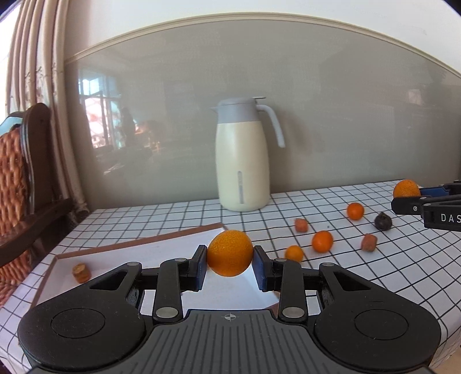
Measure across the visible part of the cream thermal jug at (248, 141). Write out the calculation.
True span: about 27.6 cm
Edges: (247, 97), (252, 210)
Apparent span = sqrt((252 - 247)^2 + (210 - 97)^2) = 113 px
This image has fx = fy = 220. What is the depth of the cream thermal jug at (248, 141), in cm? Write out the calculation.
Distance = focal length * true span / apparent span = 220 * 27.6 / 113 = 53.7 cm
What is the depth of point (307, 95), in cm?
58.0
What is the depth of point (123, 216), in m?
0.573
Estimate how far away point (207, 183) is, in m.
0.666
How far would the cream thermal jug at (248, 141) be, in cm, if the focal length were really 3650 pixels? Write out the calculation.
Distance = focal length * true span / apparent span = 3650 * 27.6 / 113 = 891.5 cm
